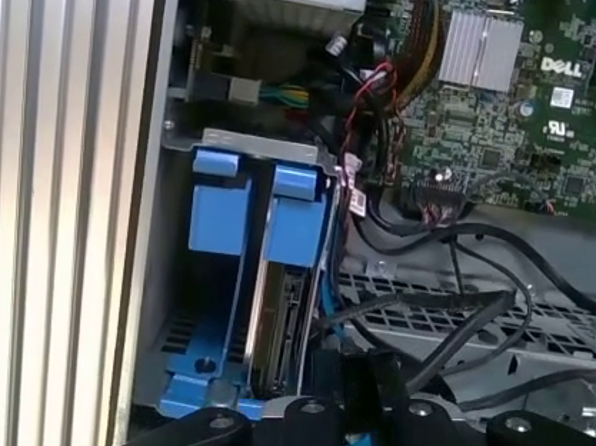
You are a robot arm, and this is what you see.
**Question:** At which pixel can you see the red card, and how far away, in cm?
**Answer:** red card not found

**Question:** depth of pixel (328,439)
**Answer:** 9.5 cm

**Question:** Not the pixel distance, the real one: how far is the disk seen at (277,306) from pixel (223,87)?
**Answer:** 9.2 cm

